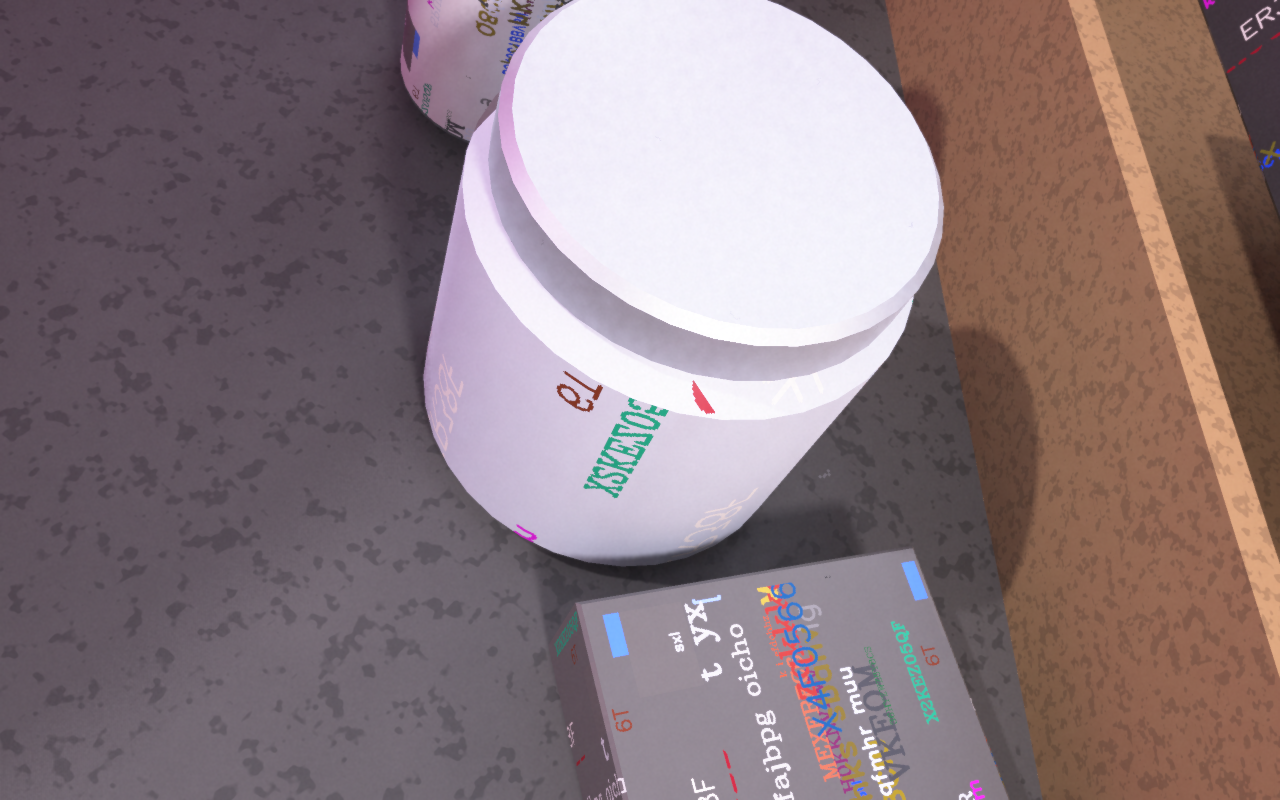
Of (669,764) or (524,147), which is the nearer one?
(524,147)

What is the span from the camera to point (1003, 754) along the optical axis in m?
0.256

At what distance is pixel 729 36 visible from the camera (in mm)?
208

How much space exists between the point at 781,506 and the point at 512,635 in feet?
0.241

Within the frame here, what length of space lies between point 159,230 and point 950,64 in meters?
0.221

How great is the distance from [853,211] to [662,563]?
0.323ft

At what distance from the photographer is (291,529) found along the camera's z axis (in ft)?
0.782

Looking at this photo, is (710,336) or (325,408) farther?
(325,408)

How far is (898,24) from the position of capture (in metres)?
0.368

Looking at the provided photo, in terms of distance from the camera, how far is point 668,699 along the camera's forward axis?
212 millimetres

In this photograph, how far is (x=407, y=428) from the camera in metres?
0.257

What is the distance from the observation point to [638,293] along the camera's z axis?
17.4 centimetres

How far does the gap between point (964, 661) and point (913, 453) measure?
0.178 feet

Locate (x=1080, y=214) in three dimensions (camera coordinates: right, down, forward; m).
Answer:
(0.102, -0.043, 0.262)

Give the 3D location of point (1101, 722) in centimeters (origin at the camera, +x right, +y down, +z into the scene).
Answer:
(9.6, 6.7, 23.7)

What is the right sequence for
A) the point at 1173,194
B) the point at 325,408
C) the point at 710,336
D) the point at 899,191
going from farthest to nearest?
the point at 1173,194
the point at 325,408
the point at 899,191
the point at 710,336

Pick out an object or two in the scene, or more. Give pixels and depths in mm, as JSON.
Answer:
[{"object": "jar", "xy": [670, 270], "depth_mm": 177}]

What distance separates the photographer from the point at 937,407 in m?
0.300
